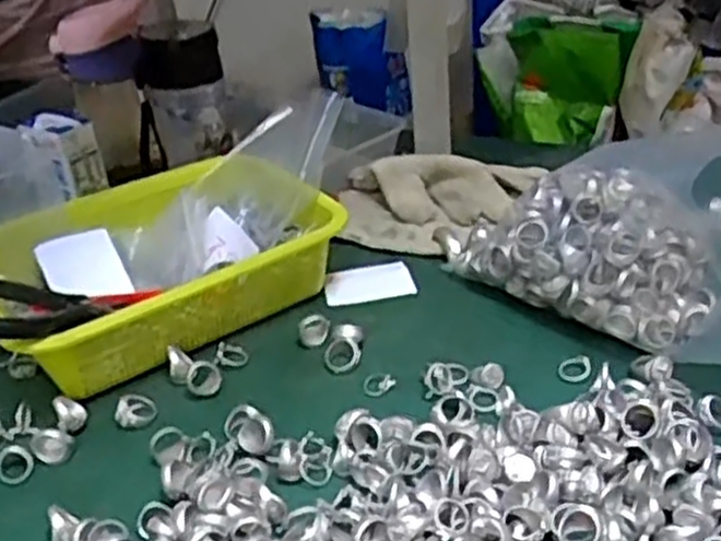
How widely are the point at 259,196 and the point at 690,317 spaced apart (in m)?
0.388

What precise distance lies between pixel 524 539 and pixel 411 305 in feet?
0.941

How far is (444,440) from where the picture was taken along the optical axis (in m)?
0.520

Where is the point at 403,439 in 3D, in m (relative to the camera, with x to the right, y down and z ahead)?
(0.029, 0.109, 0.533)

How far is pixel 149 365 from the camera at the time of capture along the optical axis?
636 mm

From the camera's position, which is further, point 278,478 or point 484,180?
point 484,180

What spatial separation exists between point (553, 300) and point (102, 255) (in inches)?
14.50

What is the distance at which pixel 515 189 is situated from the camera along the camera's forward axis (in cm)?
82.0

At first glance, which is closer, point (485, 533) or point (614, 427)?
point (485, 533)

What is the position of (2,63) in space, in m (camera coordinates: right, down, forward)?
(-0.514, -0.298, 1.296)

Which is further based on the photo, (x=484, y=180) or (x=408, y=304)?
(x=484, y=180)

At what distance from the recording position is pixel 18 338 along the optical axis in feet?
1.791

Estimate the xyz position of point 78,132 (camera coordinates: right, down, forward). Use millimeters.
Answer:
(-249, -122, 788)

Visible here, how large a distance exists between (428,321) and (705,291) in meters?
0.215

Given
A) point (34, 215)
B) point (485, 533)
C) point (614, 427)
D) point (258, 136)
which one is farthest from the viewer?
point (258, 136)

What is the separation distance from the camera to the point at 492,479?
48.7 cm

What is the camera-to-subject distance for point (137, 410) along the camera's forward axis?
1.955 feet

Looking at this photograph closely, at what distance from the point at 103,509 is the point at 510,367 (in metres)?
0.287

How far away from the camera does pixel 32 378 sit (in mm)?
645

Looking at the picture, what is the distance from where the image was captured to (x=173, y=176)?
2.583 ft

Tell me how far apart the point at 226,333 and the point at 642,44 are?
3.879ft

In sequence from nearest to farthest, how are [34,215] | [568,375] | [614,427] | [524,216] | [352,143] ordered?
[614,427], [568,375], [524,216], [34,215], [352,143]

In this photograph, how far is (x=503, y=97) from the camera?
1.953 metres
